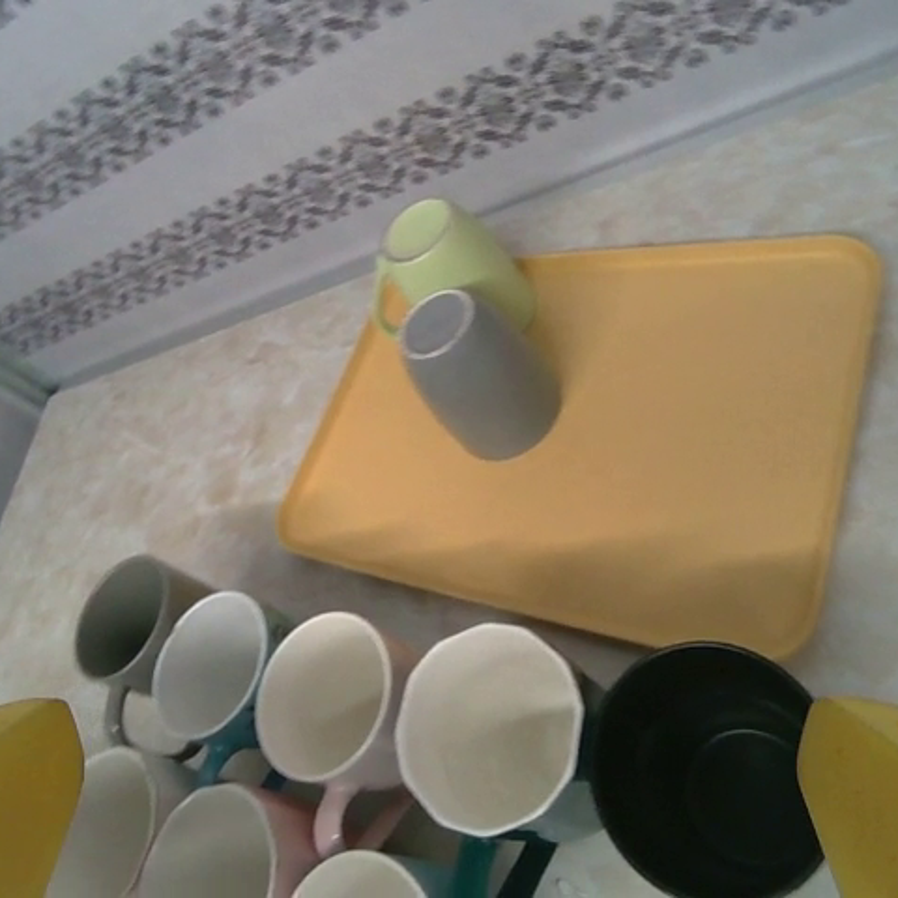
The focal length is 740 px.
Looking at the image, the light blue mug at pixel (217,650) is positioned relative to the smooth orange-yellow tray at pixel (670,515) in this vertical direction: down.
In the photo, the smooth orange-yellow tray at pixel (670,515) appears, relative to the light blue mug, more to the right.
